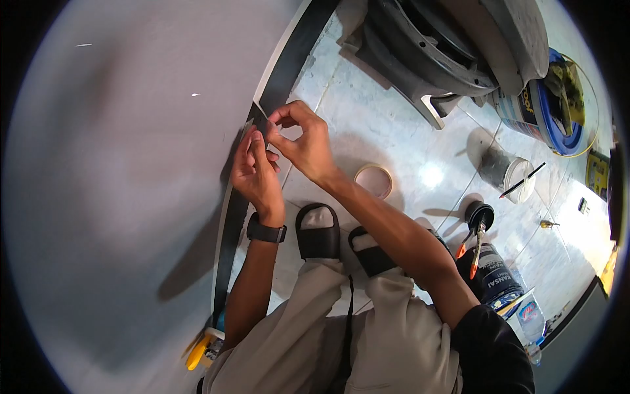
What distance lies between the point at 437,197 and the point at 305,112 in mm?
351

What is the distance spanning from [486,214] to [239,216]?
634mm

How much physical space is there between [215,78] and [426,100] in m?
0.32

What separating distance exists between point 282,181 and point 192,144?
0.28m

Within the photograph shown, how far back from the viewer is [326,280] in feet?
1.22

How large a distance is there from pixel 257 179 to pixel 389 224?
0.20 m

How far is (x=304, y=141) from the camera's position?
0.948ft

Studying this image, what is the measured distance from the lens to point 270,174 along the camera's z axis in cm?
28.7

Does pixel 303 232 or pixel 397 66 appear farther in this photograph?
pixel 303 232

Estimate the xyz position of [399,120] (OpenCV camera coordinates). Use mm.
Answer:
(176, -154, 371)

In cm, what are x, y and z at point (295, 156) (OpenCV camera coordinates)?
(-2.7, -5.7, 29.7)

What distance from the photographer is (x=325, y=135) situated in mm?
294

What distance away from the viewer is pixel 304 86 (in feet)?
1.27

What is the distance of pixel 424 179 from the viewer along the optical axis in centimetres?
40.4

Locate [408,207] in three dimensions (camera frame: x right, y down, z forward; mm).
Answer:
(220, 29, 436)

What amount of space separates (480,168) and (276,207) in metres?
0.46

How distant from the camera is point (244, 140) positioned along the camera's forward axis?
30.3 cm

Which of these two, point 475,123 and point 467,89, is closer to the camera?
point 467,89

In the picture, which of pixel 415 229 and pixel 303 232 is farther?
pixel 303 232

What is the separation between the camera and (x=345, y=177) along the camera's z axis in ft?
1.03

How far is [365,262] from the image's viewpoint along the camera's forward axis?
47.8 cm
